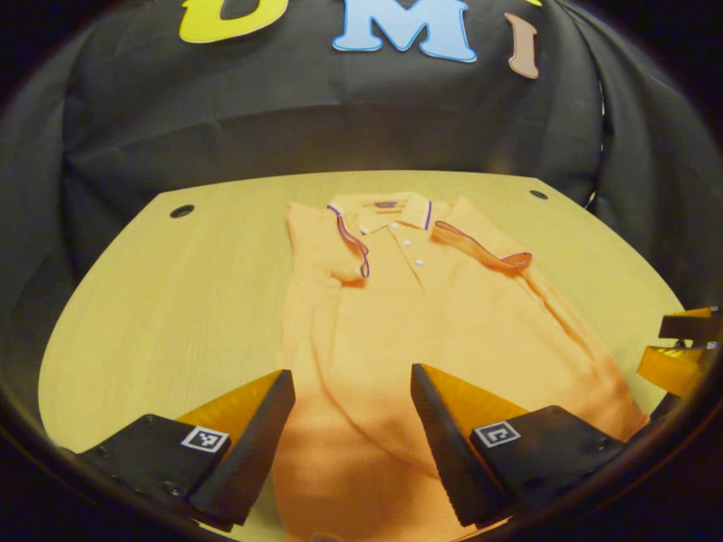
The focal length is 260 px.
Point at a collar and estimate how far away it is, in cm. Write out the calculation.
Pixel: (372, 211)
Opposite edges: (341, 215), (432, 210)
Span in pixels = √((432 − 341)² + (215 − 210)²) = 91 px
Actual span ≈ 15.1 cm
Depth = focal length × actual span ÷ span in pixels = 260 × 15.1 ÷ 91 = 43.1 cm
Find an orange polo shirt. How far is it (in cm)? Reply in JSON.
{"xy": [419, 288], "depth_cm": 27.6}
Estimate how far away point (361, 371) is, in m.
0.196
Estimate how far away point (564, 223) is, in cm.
41.3
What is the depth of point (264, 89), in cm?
47.6
